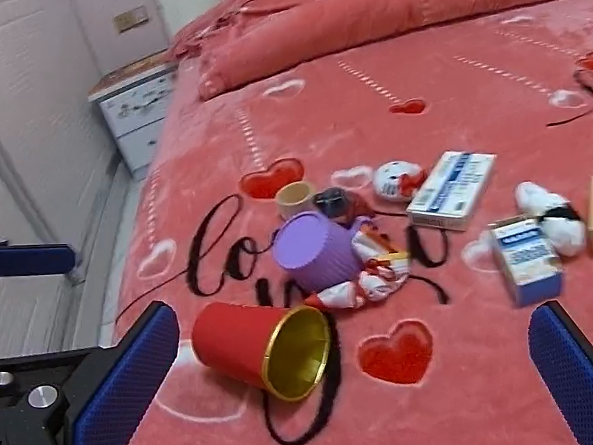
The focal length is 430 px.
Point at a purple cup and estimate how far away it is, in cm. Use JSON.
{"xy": [313, 249], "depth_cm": 33.4}
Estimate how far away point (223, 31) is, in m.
1.141
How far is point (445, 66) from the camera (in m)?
0.737
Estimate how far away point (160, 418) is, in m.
0.266
